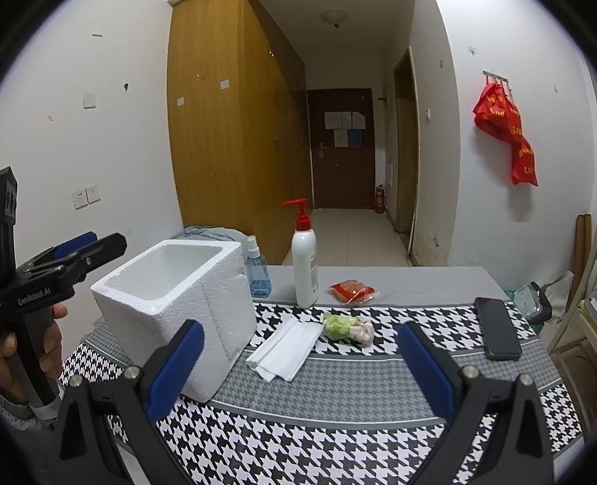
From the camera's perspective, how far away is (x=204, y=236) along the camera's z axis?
1503 millimetres

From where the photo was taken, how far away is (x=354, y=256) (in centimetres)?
227.2

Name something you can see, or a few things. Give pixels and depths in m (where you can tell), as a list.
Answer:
- soft green pack [346,328]: 0.328 m
- black phone [497,328]
- red-pump lotion bottle [304,262]: 0.396 m
- red packet [351,291]: 0.432 m
- blue spray bottle [258,274]: 0.462 m
- box [207,319]: 0.251 m

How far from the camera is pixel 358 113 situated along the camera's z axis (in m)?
3.247

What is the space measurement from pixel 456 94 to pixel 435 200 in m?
0.769

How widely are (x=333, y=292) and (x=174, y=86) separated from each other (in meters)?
1.730

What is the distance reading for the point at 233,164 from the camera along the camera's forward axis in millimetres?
1395

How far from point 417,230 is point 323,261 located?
0.930m

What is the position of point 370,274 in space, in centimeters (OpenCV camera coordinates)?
(16.7, 7.3, 52.3)

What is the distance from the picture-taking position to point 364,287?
43.0 cm

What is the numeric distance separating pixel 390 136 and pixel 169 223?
2857 millimetres

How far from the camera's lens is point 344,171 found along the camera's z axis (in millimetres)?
3678

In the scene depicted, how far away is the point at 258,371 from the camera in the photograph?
0.946 feet

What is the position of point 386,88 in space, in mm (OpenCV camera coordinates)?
(1242, -2230, 2676)

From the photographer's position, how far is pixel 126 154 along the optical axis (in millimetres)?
1041

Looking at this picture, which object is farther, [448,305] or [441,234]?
[441,234]

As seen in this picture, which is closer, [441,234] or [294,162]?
[441,234]

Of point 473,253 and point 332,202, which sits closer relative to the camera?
point 473,253
